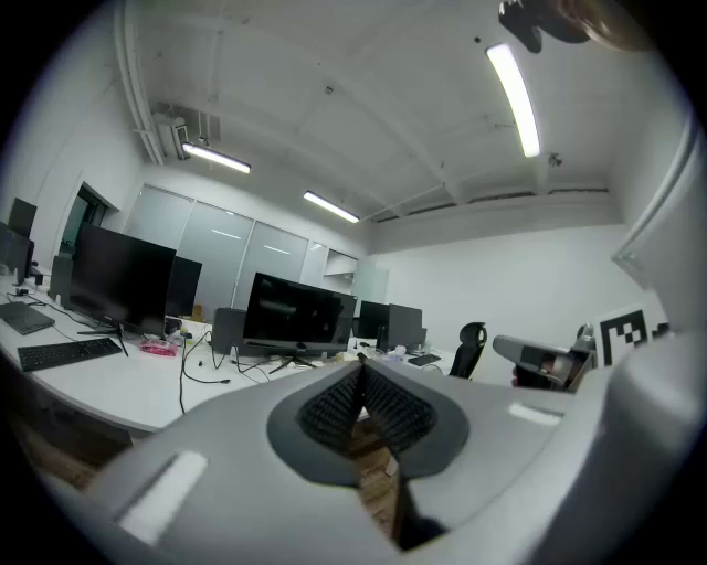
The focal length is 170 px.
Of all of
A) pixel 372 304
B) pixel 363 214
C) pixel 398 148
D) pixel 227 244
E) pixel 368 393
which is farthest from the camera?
pixel 363 214

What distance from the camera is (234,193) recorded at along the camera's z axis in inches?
99.24

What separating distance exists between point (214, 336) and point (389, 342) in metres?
1.169

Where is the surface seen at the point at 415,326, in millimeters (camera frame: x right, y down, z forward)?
(612, 467, 1595)

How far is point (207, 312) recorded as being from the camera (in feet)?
7.546

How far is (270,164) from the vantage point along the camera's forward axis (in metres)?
2.842

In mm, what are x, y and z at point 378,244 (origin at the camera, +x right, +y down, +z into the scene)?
(621, -977, 4420)

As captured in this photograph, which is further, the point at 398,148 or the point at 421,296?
the point at 421,296

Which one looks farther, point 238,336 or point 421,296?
point 421,296

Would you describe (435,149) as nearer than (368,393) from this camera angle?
No

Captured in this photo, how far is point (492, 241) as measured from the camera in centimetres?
227.6

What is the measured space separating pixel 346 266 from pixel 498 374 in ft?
12.425

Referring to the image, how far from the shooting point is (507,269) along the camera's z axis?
2002 mm

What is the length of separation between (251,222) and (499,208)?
15.004 ft

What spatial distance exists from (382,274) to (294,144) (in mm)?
3156

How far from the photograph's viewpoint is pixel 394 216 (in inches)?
167.88

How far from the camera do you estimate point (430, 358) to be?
1.373 m

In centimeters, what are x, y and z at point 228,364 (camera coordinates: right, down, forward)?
(-59.9, 39.9, 61.8)

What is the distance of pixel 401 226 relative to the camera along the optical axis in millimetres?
3966

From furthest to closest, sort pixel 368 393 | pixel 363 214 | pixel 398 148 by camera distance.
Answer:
pixel 363 214 > pixel 398 148 > pixel 368 393

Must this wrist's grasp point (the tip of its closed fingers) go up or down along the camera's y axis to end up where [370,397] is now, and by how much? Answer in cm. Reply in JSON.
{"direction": "down", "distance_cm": 2.5}

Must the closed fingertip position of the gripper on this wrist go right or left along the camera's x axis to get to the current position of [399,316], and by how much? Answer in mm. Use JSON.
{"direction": "right", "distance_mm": 373}

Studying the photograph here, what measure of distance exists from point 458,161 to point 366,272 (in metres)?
3.003

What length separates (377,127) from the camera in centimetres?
185.1

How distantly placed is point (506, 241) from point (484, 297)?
100.2 centimetres

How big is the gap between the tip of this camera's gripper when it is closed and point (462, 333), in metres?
1.258

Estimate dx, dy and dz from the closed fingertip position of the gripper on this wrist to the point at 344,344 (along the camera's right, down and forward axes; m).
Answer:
(-0.080, 0.355, 0.893)
